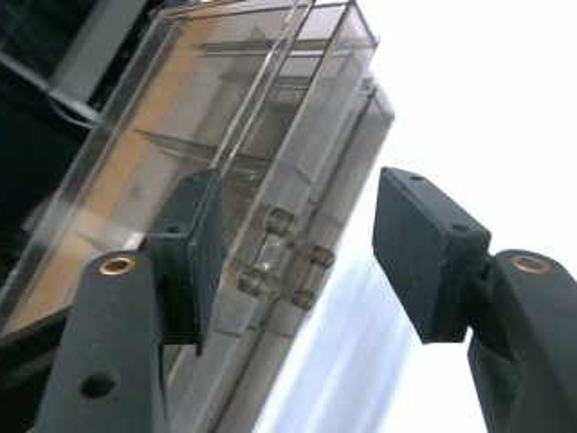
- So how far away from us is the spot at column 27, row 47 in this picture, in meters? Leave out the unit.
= 1.294
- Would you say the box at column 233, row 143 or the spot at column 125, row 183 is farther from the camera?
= spot at column 125, row 183
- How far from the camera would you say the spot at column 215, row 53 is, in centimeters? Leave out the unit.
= 25.9
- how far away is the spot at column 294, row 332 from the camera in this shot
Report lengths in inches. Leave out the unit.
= 9.1
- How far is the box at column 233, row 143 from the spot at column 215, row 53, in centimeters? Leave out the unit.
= 12.6
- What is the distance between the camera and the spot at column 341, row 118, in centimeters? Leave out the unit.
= 20.8
